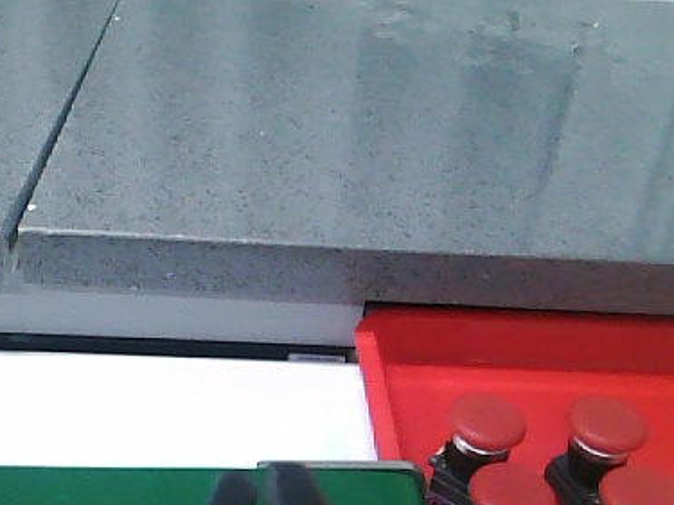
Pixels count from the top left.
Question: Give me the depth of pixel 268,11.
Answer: 93.1 cm

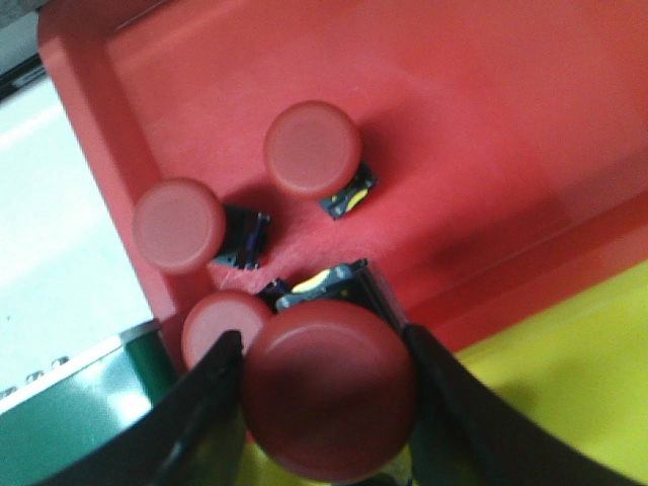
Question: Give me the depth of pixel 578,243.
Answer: 22.6 cm

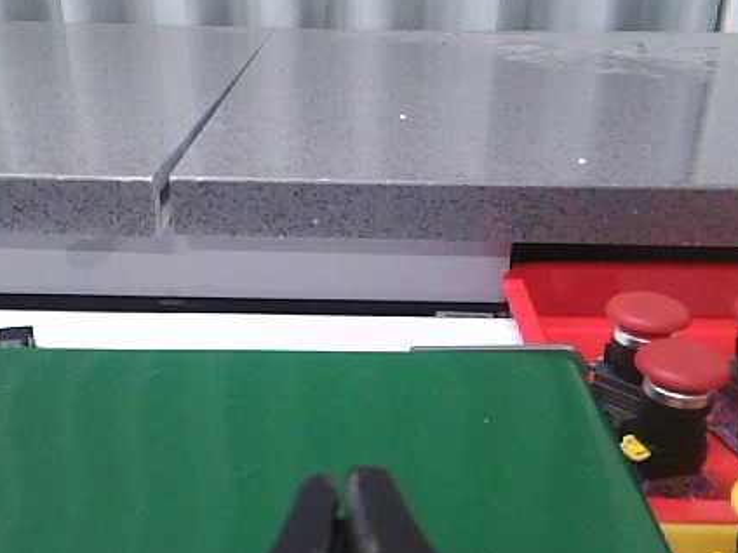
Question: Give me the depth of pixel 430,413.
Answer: 34.0 cm

